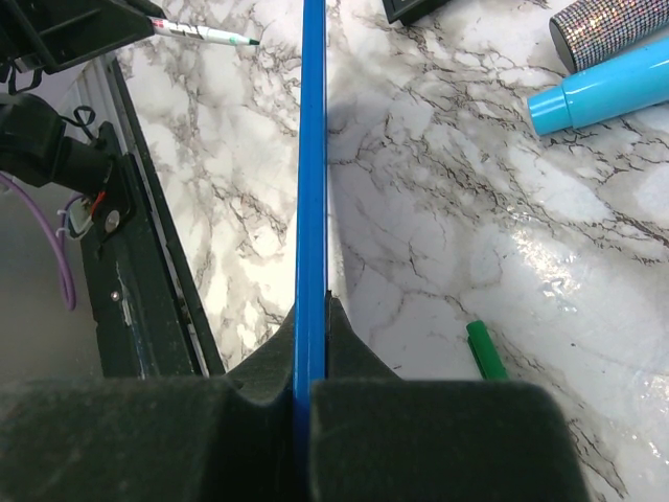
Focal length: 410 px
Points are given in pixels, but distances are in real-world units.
I'd like to know the distance between the spot at (541, 63) and the spot at (561, 146).
67mm.
Camera-wise, the spot at (21, 106) or the spot at (446, 177), which is closer?
The spot at (446, 177).
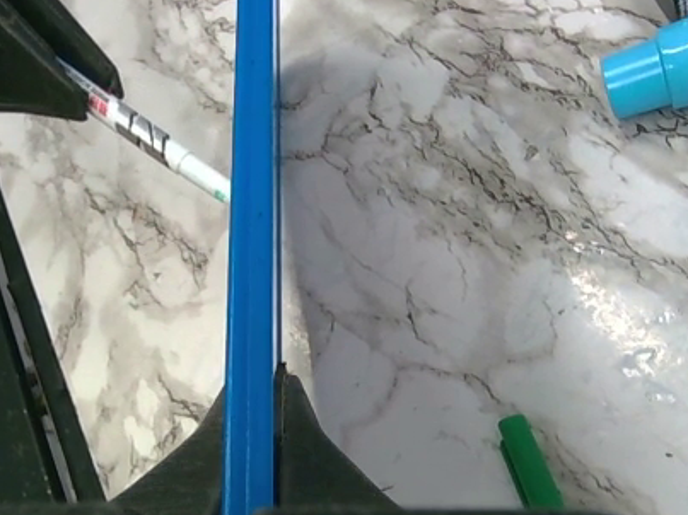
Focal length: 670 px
I'd like to know the distance between the spot at (576, 16) and the spot at (251, 369).
284mm.
Camera-wise, the spot at (362, 17) or the spot at (553, 87), which is closer?
The spot at (553, 87).
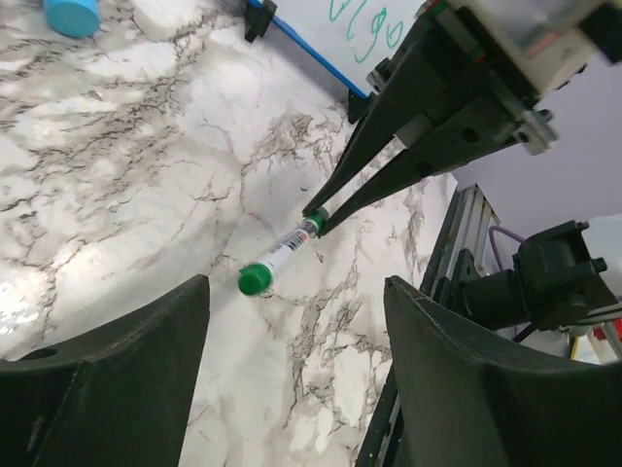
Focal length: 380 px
I'd like to know the distance between the spot at (464, 154) and the spot at (520, 221).
600mm.
Camera-wise, the spot at (472, 363) or the spot at (539, 307), which is closer?
The spot at (472, 363).
